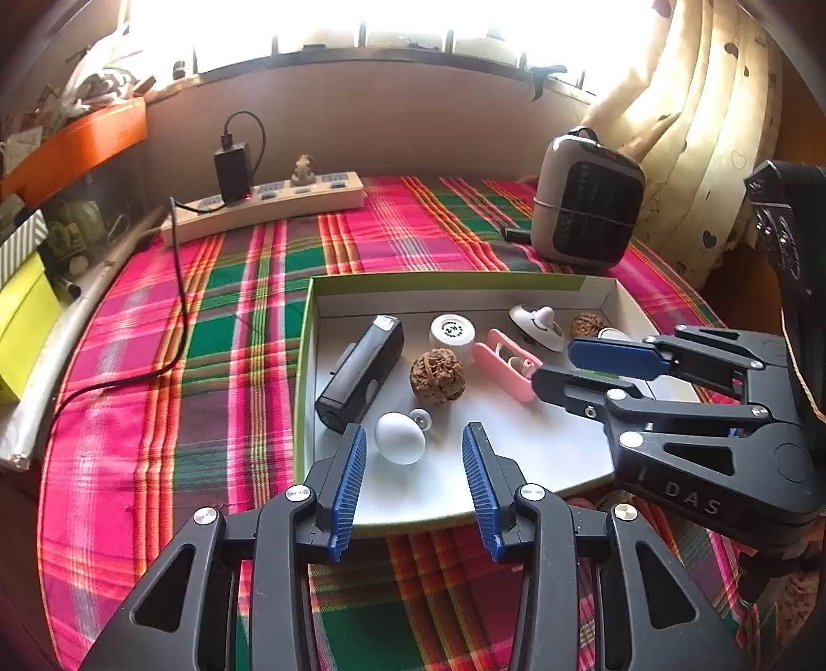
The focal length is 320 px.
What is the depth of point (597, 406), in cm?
11.1
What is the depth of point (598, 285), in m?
0.227
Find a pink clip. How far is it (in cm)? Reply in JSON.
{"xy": [511, 373], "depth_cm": 17.5}
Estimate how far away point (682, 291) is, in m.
0.314
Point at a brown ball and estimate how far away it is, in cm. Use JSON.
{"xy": [437, 373], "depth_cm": 15.8}
